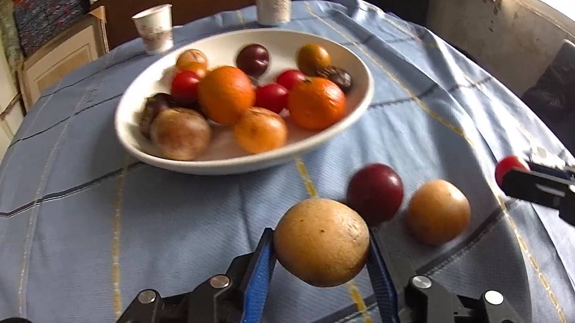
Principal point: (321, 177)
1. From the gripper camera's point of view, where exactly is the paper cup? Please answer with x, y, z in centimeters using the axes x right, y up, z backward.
(-28.5, 25.9, -29.7)
